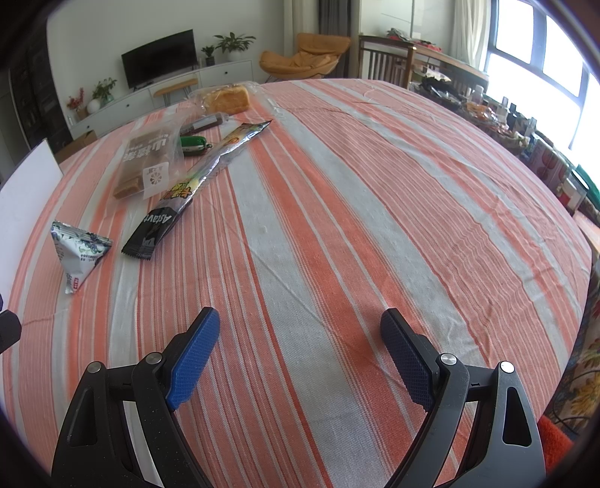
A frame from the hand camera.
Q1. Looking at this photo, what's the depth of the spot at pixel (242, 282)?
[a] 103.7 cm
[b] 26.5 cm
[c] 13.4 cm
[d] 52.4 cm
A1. [c]

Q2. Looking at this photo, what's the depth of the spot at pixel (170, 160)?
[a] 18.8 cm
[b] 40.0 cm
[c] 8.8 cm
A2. [a]

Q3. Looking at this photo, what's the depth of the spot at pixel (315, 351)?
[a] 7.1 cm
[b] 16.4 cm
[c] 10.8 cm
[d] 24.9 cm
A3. [c]

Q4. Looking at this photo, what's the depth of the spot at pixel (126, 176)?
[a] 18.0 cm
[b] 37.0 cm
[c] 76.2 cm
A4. [a]

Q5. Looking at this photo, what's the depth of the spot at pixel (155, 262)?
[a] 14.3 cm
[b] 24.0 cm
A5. [a]

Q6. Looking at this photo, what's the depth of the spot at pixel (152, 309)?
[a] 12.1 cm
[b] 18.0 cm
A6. [a]

